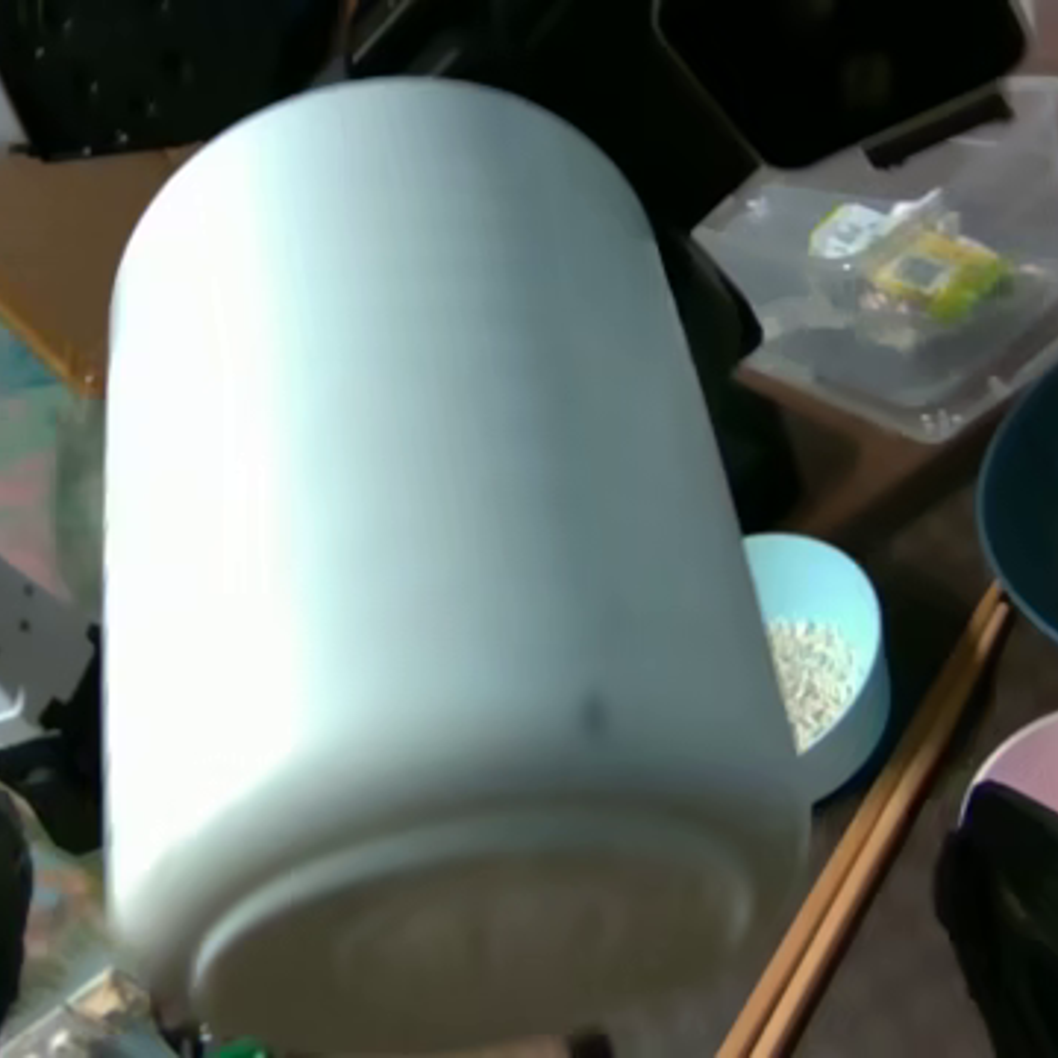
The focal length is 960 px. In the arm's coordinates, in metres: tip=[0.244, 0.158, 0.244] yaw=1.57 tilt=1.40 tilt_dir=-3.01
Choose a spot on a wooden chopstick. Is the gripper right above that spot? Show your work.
Wooden chopstick: pixel (777, 1012)
Going straight down, the gripper lands: below the image
Offset right in the image ≈ -0.052 m
Offset up in the image ≈ 0.101 m
Image right, in the arm's axes = (cos(yaw), sin(yaw)) = (cos(1.57), sin(1.57)) = (0.001, 1.000)
Image up, in the arm's axes = (-sin(yaw), cos(yaw)) = (-1.000, 0.001)
Move = offset right × image right + offset up × image up = -0.052 × (0.001, 1.000) + 0.101 × (-1.000, 0.001) = (-0.101, -0.052) m
Goal = tip + move = (0.244, 0.158) + (-0.101, -0.052) = (0.143, 0.106) m
Distance to move = √((-0.101)² + (-0.052)²) = 0.114 m
Lined up (within 0.02 m)? 0.114 ≥ 0.02, so no
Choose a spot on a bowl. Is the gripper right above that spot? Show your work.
Bowl: pixel (815, 589)
Going straight down, the gripper lands: below the image
Offset right in the image ≈ 0.016 m
Offset up in the image ≈ 0.234 m
Image right, in the arm's axes = (cos(yaw), sin(yaw)) = (cos(1.57), sin(1.57)) = (0.001, 1.000)
Image up, in the arm's axes = (-sin(yaw), cos(yaw)) = (-1.000, 0.001)
Move = offset right × image right + offset up × image up = 0.016 × (0.001, 1.000) + 0.234 × (-1.000, 0.001) = (-0.234, 0.016) m
Goal = tip + move = (0.244, 0.158) + (-0.234, 0.016) = (0.010, 0.174) m
Distance to move = √((-0.234)² + 0.016²) = 0.235 m
Lined up (within 0.02 m)? 0.235 ≥ 0.02, so no
